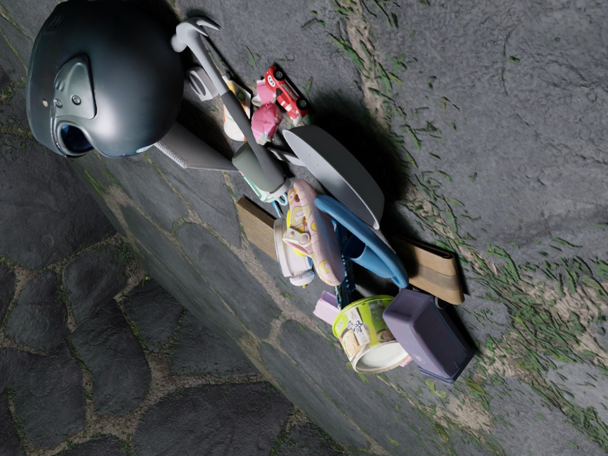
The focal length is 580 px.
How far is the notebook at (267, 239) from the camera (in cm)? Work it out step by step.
Edge pixels: (236, 203), (302, 263)
Real size: about 20.4 cm
Size in the image = sqrt((302 - 236)^2 + (263 - 203)^2) = 89 px
Distance = focal length * real size / size in the image = 580 * 20.4 / 89 = 132.9 cm
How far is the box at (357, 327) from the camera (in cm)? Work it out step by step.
Edge pixels: (322, 293), (411, 360)
Real size: about 24.4 cm
Size in the image = sqrt((411 - 322)^2 + (360 - 293)^2) = 111 px
Distance = focal length * real size / size in the image = 580 * 24.4 / 111 = 127.5 cm
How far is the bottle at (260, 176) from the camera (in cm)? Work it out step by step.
Edge pixels: (235, 152), (282, 195)
Real size: about 11.6 cm
Size in the image = sqrt((282 - 235)^2 + (195 - 152)^2) = 64 px
Distance = focal length * real size / size in the image = 580 * 11.6 / 64 = 105.1 cm
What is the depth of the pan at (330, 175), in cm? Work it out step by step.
Edge pixels: (283, 129), (382, 215)
Real size: about 20.8 cm
Size in the image = sqrt((382 - 283)^2 + (215 - 129)^2) = 131 px
Distance = focal length * real size / size in the image = 580 * 20.8 / 131 = 92.1 cm
